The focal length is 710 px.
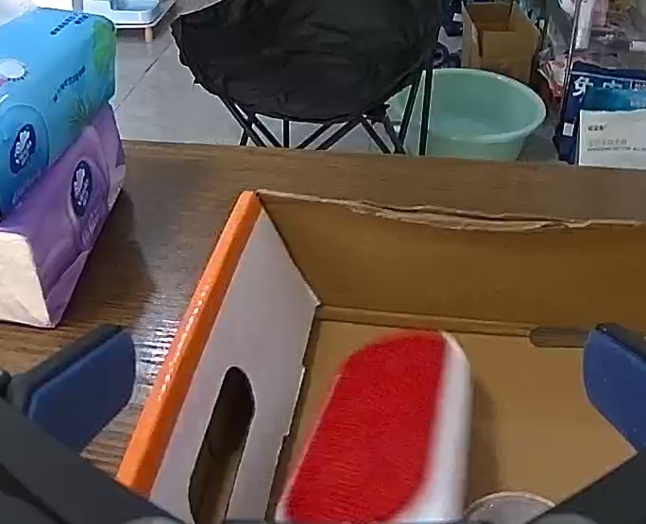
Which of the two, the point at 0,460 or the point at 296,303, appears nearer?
the point at 0,460

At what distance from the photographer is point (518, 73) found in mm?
2029

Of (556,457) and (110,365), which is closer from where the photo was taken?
(110,365)

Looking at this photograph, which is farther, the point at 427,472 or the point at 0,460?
the point at 427,472

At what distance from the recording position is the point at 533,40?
199.2cm

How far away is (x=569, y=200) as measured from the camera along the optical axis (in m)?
0.430

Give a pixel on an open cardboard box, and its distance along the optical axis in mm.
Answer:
(553, 245), 303 mm

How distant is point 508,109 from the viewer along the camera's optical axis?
1.850m

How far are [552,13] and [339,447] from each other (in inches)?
79.24

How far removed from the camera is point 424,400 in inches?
9.88

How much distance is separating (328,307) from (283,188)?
12.1 centimetres

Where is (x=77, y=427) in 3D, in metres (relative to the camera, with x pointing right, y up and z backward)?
(-0.043, -0.030, -0.117)

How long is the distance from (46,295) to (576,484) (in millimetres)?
256

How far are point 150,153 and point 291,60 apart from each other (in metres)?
1.054

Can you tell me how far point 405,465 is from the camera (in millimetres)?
219

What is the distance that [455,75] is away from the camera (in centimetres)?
192.6

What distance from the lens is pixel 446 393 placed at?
0.841ft

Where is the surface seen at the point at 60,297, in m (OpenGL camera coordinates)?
(-0.133, -0.021, -0.342)
